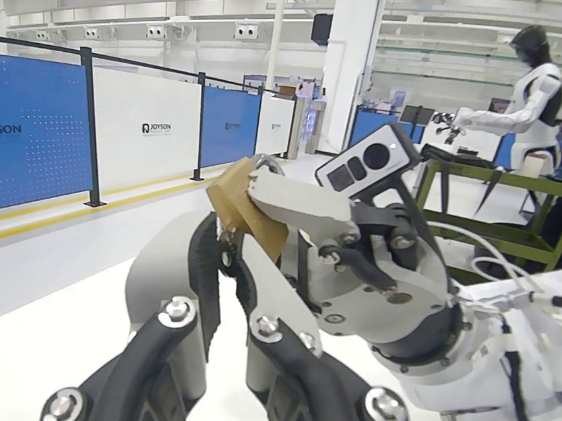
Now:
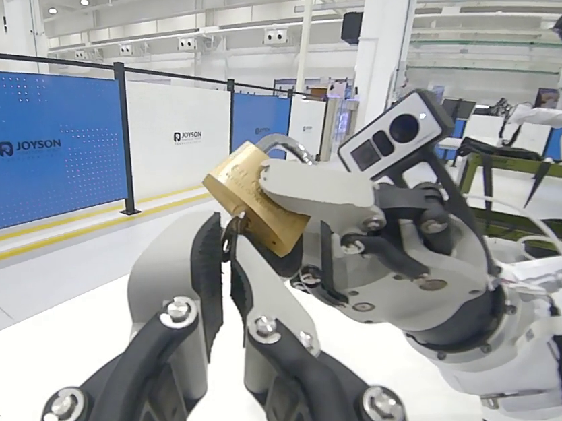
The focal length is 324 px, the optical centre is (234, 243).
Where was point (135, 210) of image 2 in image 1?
[100, 202]
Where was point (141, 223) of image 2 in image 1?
[107, 216]
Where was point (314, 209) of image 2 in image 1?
moved
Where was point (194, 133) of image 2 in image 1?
[163, 125]
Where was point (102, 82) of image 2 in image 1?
[67, 67]
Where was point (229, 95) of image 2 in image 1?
[200, 88]
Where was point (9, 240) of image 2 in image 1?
out of view
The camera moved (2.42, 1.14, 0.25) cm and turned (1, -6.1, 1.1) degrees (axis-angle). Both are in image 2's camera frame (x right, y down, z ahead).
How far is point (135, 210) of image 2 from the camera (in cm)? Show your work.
Match in image 1: (100, 202)
Lens distortion: small
Without the rotation = (100, 202) rotated by (-1, 6.1, -1.1) degrees = (138, 211)
Parallax in x = 138 - 135 = 3 px, too small to triangulate
Depth: about 279.7 cm
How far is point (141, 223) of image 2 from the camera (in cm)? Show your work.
Match in image 1: (107, 216)
Lens distortion: small
Without the rotation = (107, 216) rotated by (-1, 6.1, -1.1) degrees = (145, 225)
Parallax in x = 145 - 141 = 4 px, too small to triangulate
Depth: about 252.3 cm
